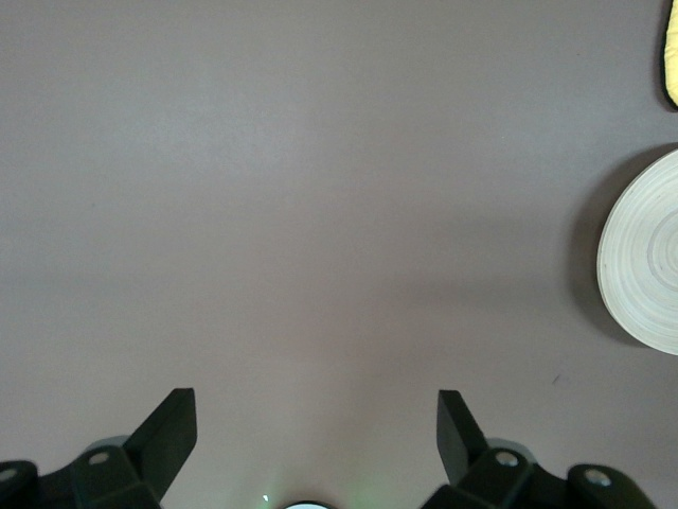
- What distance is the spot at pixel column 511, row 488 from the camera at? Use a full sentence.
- The distance between the lens and the spot at pixel column 511, row 488 is 9.4 cm.
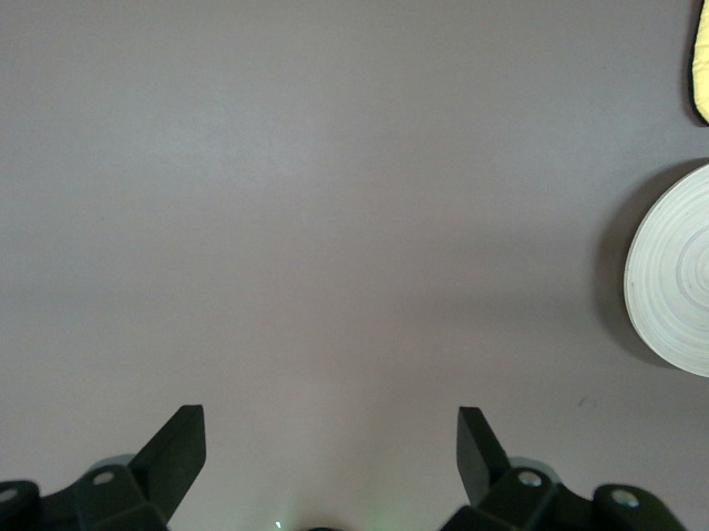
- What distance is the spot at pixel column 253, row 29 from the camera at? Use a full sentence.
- The distance between the lens and the spot at pixel column 253, row 29 is 55.6 cm.
